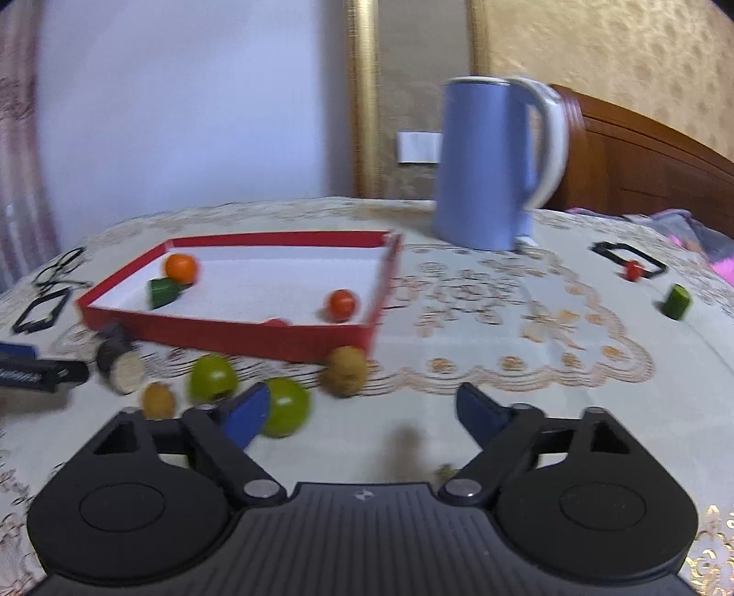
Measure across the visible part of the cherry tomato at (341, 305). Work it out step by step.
Physical span ≈ 2.4 cm
Edges: (326, 305), (356, 305)
Span in the image = 356 - 326 = 30 px
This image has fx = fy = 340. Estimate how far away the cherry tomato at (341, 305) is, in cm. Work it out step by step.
Depth = focal length · physical span / span in the image = 340 · 2.4 / 30 = 27.2 cm
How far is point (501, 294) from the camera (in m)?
0.314
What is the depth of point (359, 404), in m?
0.203
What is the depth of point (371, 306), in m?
0.300
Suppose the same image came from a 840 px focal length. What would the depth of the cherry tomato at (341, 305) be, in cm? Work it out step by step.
Depth = focal length · physical span / span in the image = 840 · 2.4 / 30 = 67.2 cm
